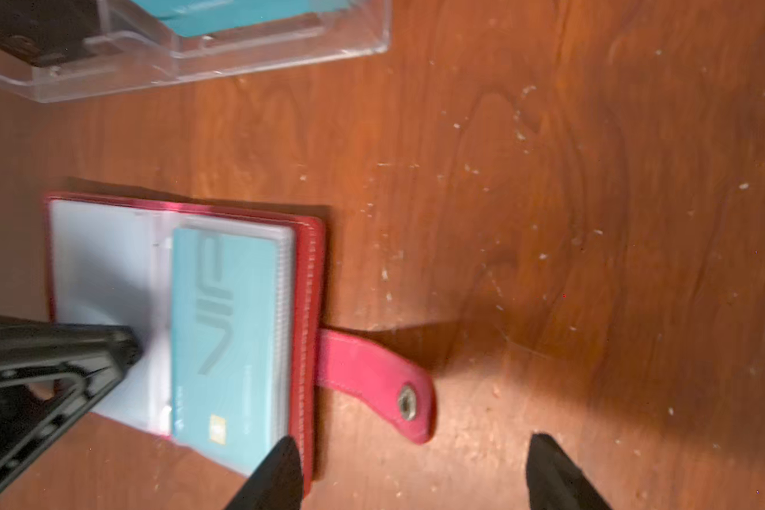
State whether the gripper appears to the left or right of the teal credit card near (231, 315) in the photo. right
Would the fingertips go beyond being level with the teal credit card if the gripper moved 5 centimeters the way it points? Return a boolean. False
